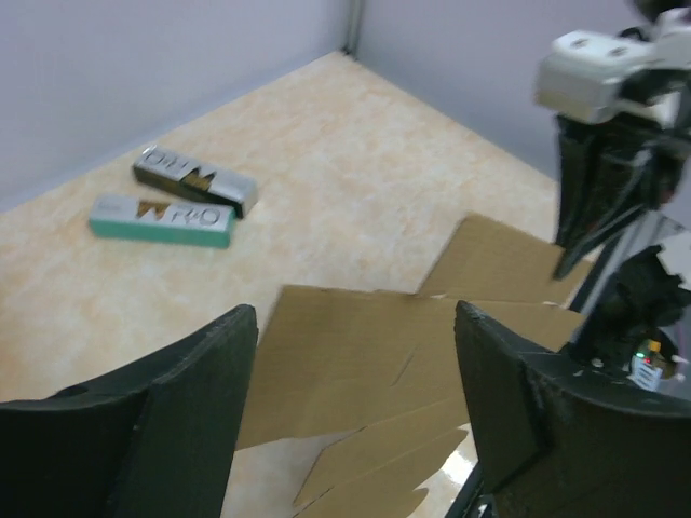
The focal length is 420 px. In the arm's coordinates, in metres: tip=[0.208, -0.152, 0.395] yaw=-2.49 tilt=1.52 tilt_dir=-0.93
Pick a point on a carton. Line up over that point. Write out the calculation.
Carton: pixel (361, 362)
Where the gripper would land: (337, 381)
Gap right in the picture ≈ 0.011 m
Gap up in the picture ≈ 0.010 m
Picture right, in the arm's axes = (cos(yaw), sin(yaw)) = (cos(-2.49), sin(-2.49)) = (-0.795, -0.606)
Picture up, in the arm's axes = (-sin(yaw), cos(yaw)) = (0.606, -0.795)
Move = gap right × picture right + gap up × picture up = 0.011 × (-0.795, -0.606) + 0.010 × (0.606, -0.795) = (-0.003, -0.015) m
Target = tip + move = (0.208, -0.152) + (-0.003, -0.015) = (0.205, -0.167) m
Distance to move = √((-0.003)² + (-0.015)²) = 0.015 m
Lined up before moving (within 0.02 m)? 0.015 < 0.02, so yes
